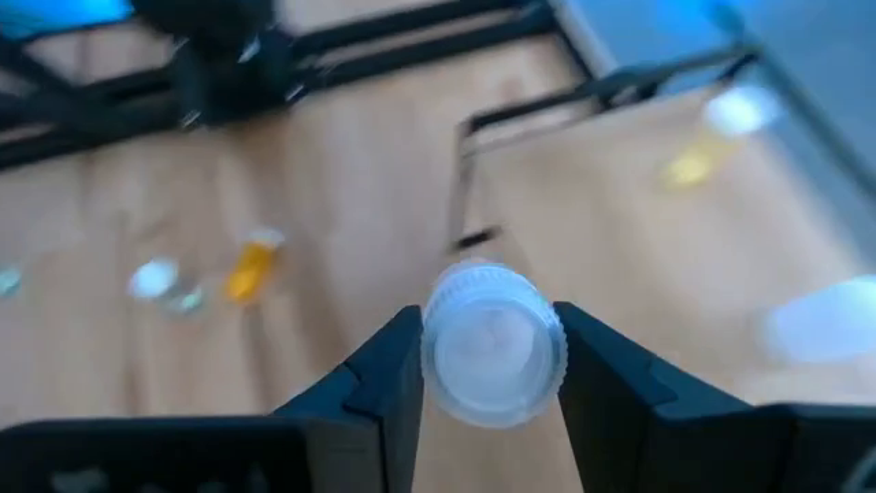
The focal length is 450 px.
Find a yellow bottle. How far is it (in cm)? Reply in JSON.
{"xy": [256, 259], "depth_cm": 39.4}
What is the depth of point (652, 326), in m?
0.243
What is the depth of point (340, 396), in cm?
6.3
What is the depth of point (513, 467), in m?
0.347
